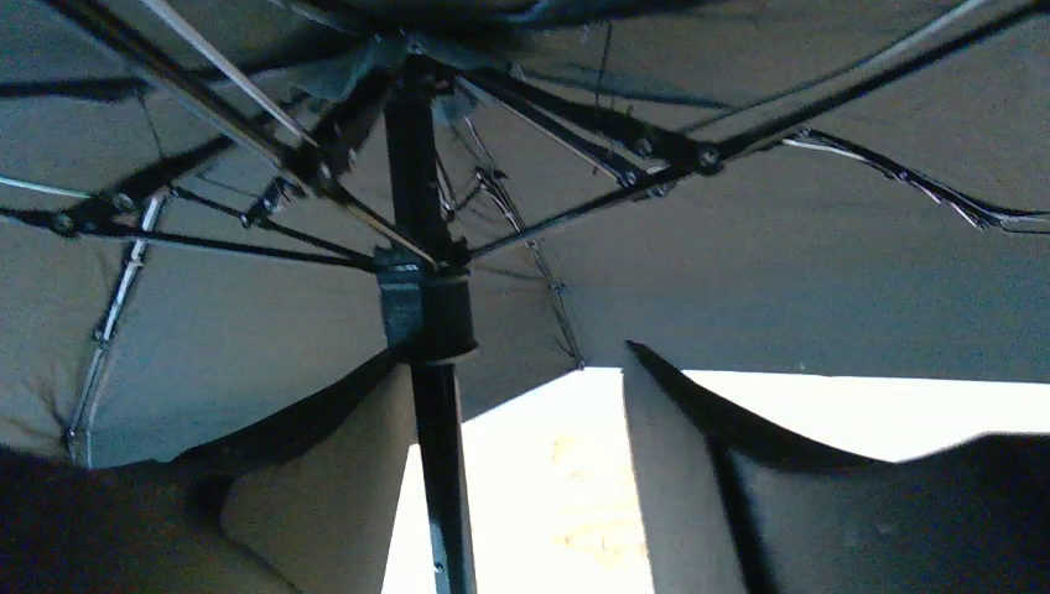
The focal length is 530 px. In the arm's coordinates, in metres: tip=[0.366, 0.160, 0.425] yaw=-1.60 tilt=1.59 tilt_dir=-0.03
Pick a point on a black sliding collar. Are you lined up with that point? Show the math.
Black sliding collar: pixel (427, 309)
Where the gripper would land, going straight down: (517, 356)
Offset right in the image ≈ -0.006 m
Offset up in the image ≈ -0.001 m
Image right, in the arm's axes = (cos(yaw), sin(yaw)) = (cos(-1.60), sin(-1.60)) = (-0.029, -1.000)
Image up, in the arm's axes = (-sin(yaw), cos(yaw)) = (1.000, -0.029)
Move = offset right * image right + offset up * image up = -0.006 * (-0.029, -1.000) + (-0.001) * (1.000, -0.029) = (-0.001, 0.006) m
Goal = tip + move = (0.366, 0.160) + (-0.001, 0.006) = (0.365, 0.166) m
Length of the move = sqrt((-0.001)^2 + 0.006^2) = 0.006 m
Lined up (within 0.02 m)? 0.006 < 0.02, so yes
